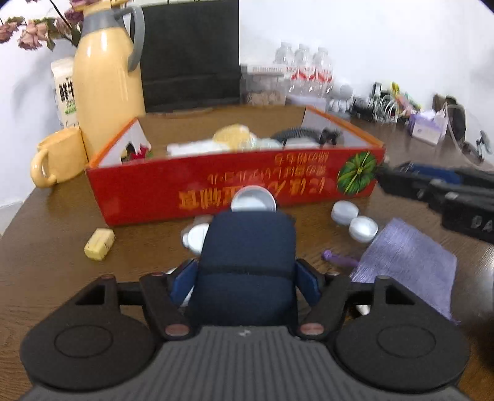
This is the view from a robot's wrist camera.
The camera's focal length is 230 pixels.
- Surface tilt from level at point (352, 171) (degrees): 88
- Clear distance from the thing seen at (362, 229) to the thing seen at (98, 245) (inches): 9.2
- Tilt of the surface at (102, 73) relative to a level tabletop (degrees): 86
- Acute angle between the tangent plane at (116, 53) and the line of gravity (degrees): 15
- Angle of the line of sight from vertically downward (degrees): 56
